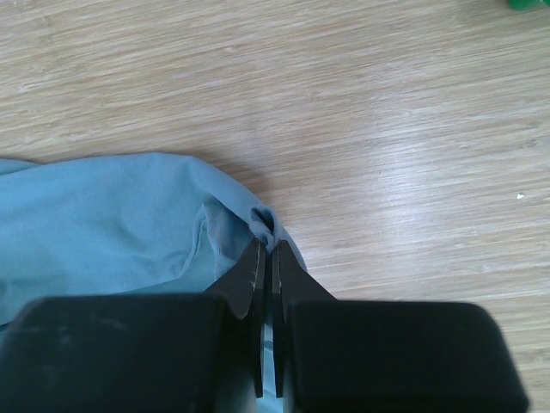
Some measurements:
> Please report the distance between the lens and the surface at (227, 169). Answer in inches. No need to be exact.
Depth: 10 in.
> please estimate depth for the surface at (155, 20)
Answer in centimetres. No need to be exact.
Approximately 22 cm.
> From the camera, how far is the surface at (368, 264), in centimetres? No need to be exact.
Depth: 25 cm.
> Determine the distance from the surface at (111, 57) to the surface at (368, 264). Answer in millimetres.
I'd say 235 mm.
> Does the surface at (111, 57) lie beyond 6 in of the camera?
yes
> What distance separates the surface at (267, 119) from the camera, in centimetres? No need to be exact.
Roughly 23 cm.
